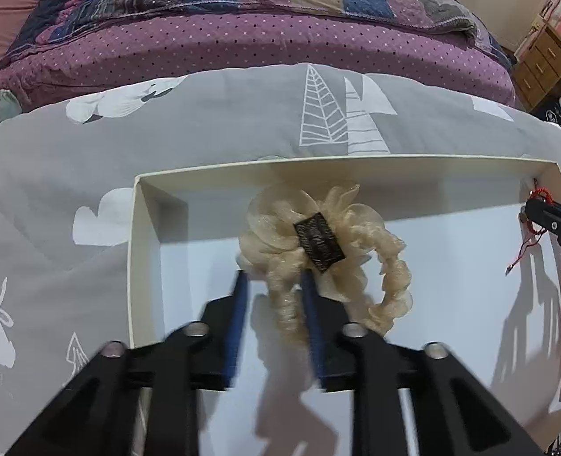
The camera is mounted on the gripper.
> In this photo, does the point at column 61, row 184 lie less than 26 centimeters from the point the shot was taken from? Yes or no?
yes
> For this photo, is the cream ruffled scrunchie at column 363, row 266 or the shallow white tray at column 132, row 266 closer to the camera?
the shallow white tray
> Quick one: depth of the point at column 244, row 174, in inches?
around 4.8 inches
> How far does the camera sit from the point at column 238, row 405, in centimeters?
around 11.4 centimeters
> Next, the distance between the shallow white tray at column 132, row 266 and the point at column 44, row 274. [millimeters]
around 90 millimeters
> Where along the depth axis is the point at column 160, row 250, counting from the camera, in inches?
around 5.3 inches
